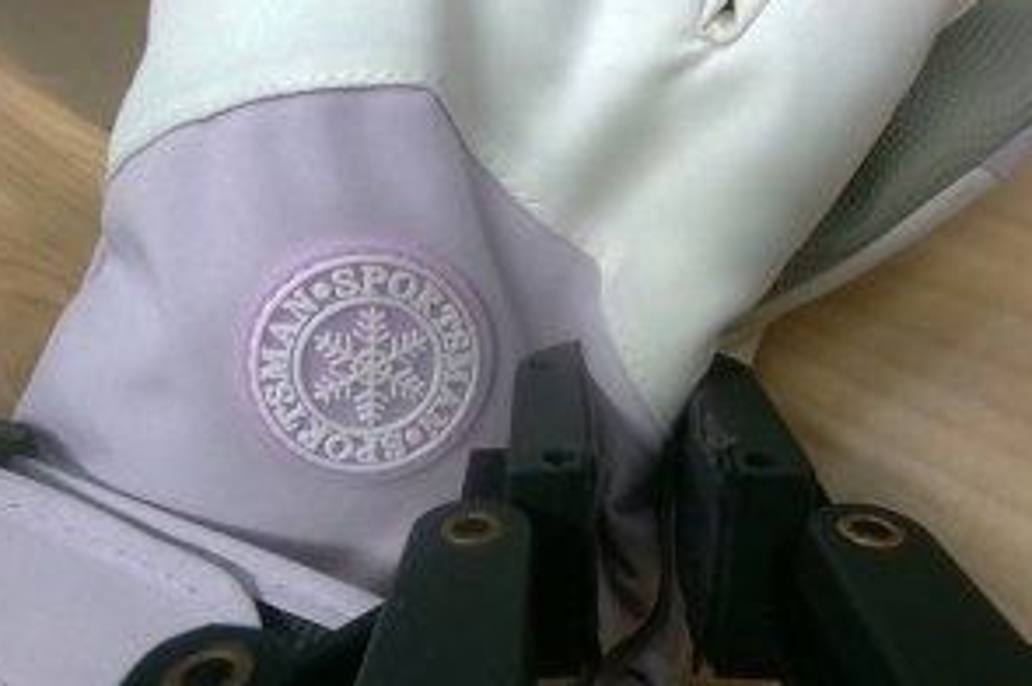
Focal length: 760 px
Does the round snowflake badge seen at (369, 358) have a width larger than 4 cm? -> No
